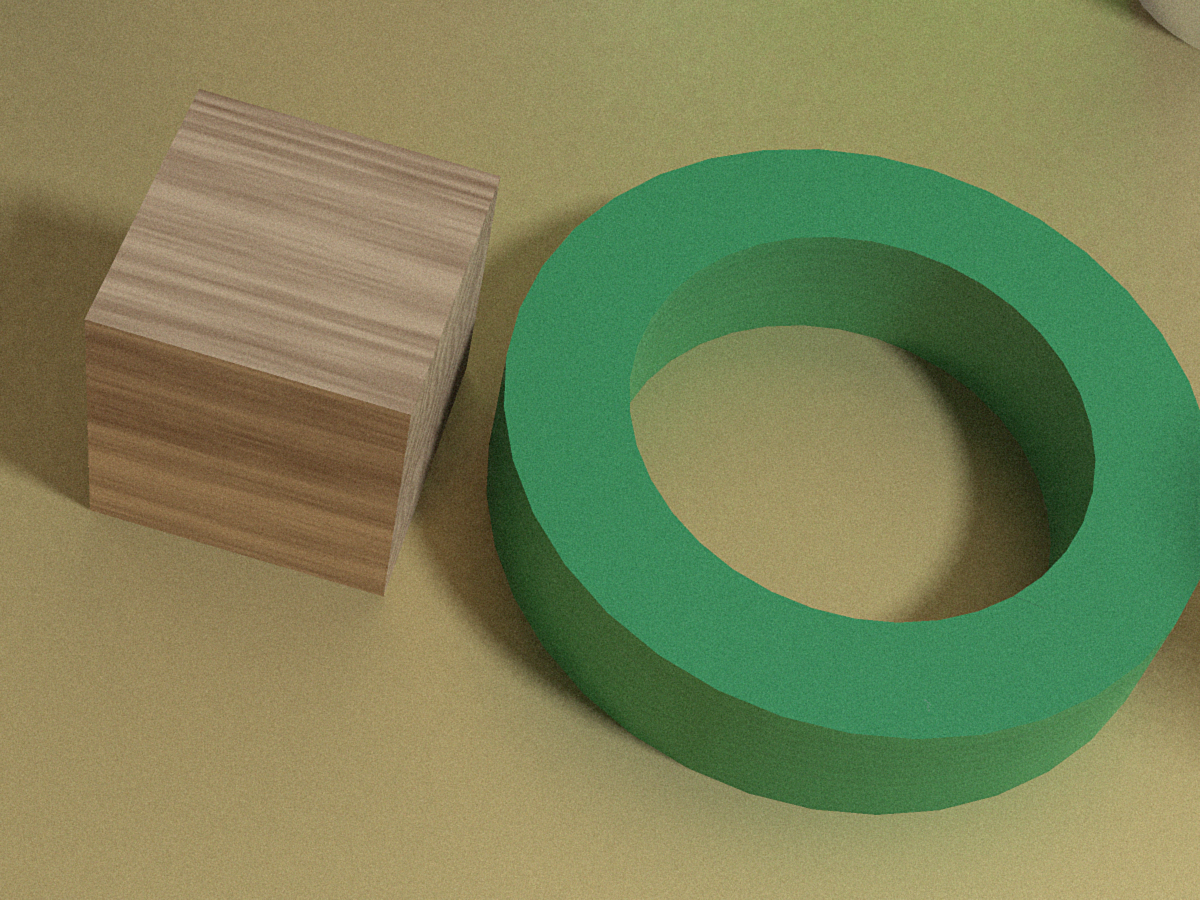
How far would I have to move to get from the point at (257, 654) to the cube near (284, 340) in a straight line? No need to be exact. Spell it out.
Two inches
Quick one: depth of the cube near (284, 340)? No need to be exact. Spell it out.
Fourteen inches
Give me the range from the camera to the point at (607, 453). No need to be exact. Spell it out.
Fifteen inches
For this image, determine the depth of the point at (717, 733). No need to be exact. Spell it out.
Fourteen inches
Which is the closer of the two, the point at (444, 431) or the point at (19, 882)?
The point at (19, 882)
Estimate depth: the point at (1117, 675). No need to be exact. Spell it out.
Fifteen inches
